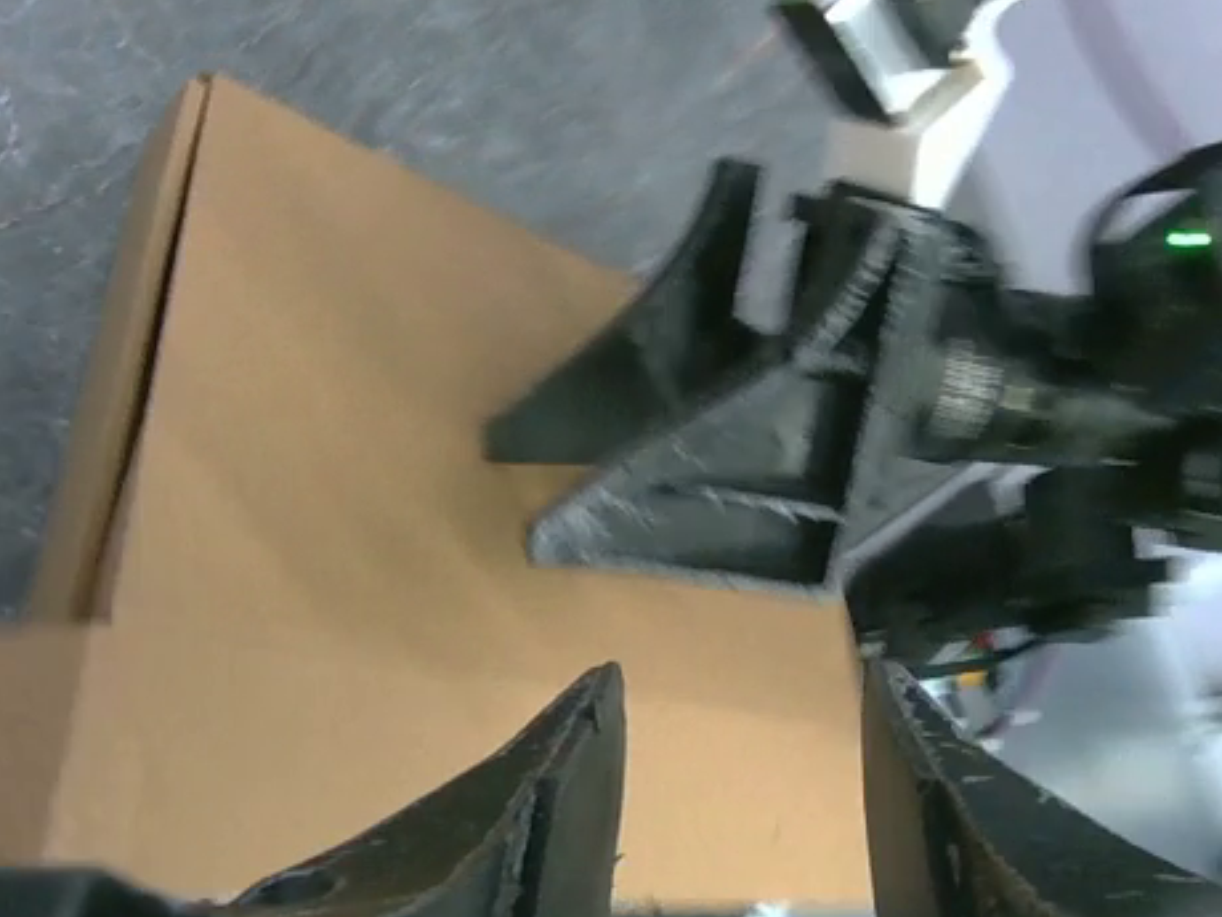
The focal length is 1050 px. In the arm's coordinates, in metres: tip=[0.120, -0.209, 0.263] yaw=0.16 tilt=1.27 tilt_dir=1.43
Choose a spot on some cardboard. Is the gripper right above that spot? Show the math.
Cardboard: at (288, 527)
Spot straight below the gripper: (305, 758)
Error right in the image ≈ -0.009 m
Error up in the image ≈ 0.059 m
Image right, in the arm's axes = (cos(yaw), sin(yaw)) = (cos(0.16), sin(0.16)) = (0.987, 0.159)
Image up, in the arm's axes = (-sin(yaw), cos(yaw)) = (-0.159, 0.987)
Move = error right × image right + error up × image up = -0.009 × (0.987, 0.159) + 0.059 × (-0.159, 0.987) = (-0.018, 0.057) m
New position = tip + move = (0.120, -0.209) + (-0.018, 0.057) = (0.102, -0.152) m
Length of the move = √((-0.018)² + 0.057²) = 0.060 m
Lined up (within 0.02 m)? 0.060 ≥ 0.02, so no
